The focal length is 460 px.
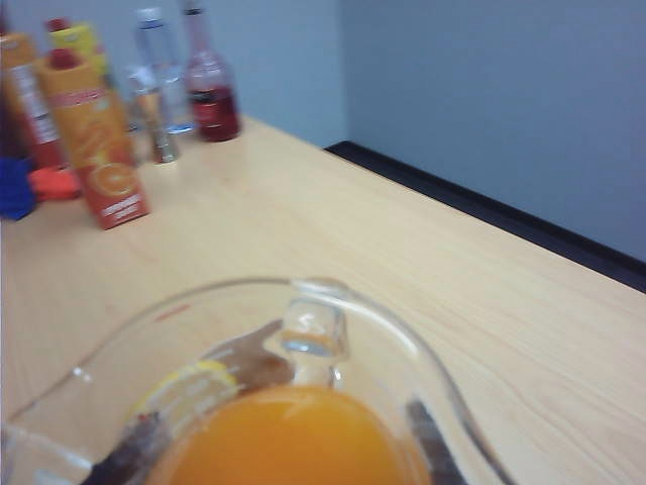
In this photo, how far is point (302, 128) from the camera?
2.26m

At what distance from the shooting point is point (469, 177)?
188.1cm

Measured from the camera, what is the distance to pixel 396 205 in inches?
26.46

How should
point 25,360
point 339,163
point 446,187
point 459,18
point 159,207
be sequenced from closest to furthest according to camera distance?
point 25,360
point 159,207
point 339,163
point 459,18
point 446,187

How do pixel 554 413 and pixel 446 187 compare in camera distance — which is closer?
pixel 554 413

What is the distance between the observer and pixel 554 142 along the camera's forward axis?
151.2cm

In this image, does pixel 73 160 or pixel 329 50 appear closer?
pixel 73 160

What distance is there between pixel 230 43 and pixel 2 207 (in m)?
1.36

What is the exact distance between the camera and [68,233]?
2.209 feet

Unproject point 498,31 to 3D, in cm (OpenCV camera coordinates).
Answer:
(55.5, -68.5, 151.3)

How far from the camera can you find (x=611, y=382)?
0.40 metres

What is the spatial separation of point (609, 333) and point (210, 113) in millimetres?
736

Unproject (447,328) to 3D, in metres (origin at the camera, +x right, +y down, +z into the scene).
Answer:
(0.121, 0.090, 0.469)

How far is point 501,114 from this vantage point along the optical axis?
1635 millimetres

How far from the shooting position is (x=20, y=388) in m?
0.45

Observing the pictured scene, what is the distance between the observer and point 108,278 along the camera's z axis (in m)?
0.58

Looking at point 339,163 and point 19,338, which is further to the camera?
point 339,163

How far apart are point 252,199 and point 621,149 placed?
1183 mm

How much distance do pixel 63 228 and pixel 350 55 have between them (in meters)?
1.78

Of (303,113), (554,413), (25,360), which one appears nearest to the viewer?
(554,413)

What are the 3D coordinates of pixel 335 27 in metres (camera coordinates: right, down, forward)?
(0.031, -0.982, 2.125)

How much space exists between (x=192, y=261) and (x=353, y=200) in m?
0.25

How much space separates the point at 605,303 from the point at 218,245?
0.46 m
